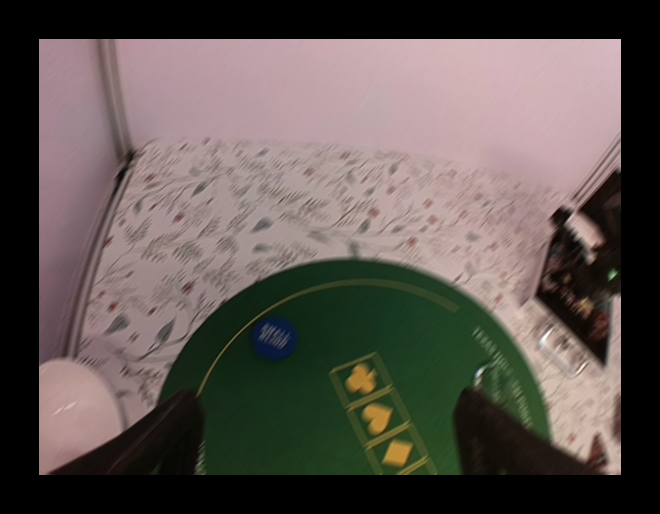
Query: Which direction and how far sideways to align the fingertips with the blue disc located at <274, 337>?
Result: 2.3in to the left
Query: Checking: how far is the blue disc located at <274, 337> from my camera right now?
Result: about 12.5in
